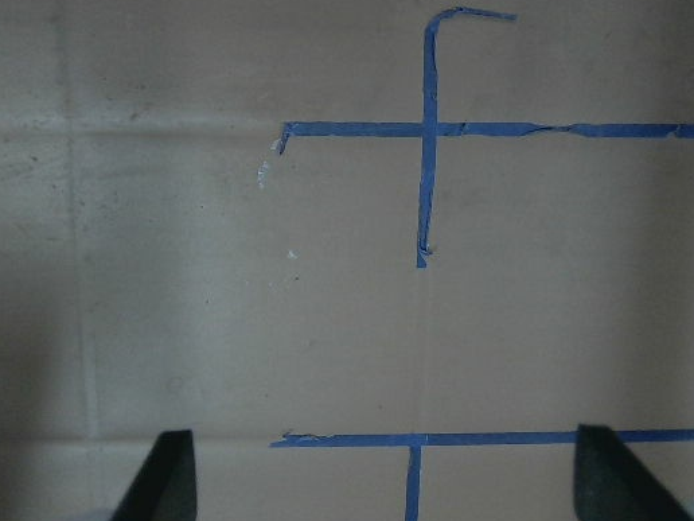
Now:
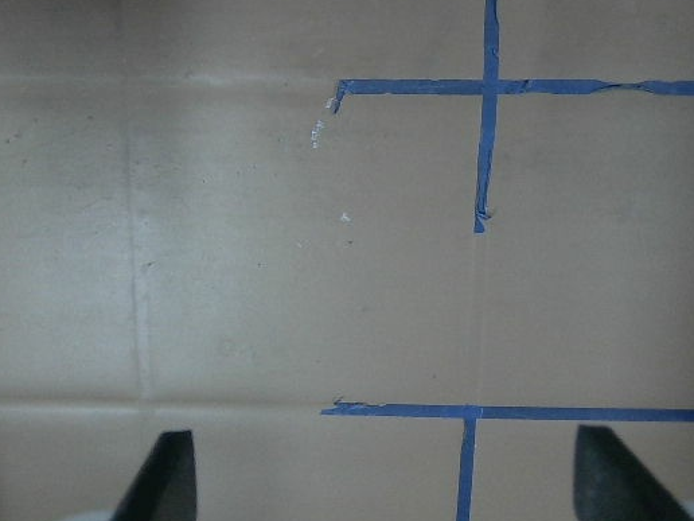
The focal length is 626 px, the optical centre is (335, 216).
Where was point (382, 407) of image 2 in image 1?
[330, 438]
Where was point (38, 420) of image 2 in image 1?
out of view
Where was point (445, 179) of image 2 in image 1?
[388, 217]
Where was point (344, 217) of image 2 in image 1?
[291, 255]
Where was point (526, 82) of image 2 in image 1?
[463, 125]
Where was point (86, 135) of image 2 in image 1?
[30, 176]
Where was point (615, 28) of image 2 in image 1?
[546, 75]
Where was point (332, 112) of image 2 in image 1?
[278, 153]
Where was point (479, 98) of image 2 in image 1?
[419, 140]
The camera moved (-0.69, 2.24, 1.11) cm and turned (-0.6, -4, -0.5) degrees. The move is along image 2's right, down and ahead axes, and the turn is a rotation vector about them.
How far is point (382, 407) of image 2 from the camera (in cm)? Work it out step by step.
Match in image 1: (330, 438)
Lens distortion: small
Without the rotation = (330, 438) rotated by (0.6, 4, 0.5) degrees = (372, 431)
Disparity in y = 431 - 407 = 24 px
Pixels from centre = 431 - 216 = 215 px
Depth = (focal length * move down - pixels from centre * move ahead) / disparity = (626 * 2.24 - 215 * 1.11) / 24 = (1402.24 - 238.65) / 24 = 1163.59 / 24 = 48.5 cm
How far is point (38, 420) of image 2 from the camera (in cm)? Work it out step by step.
Match in image 1: out of view, so can't triangulate
Depth by eye ~ 48.7 cm
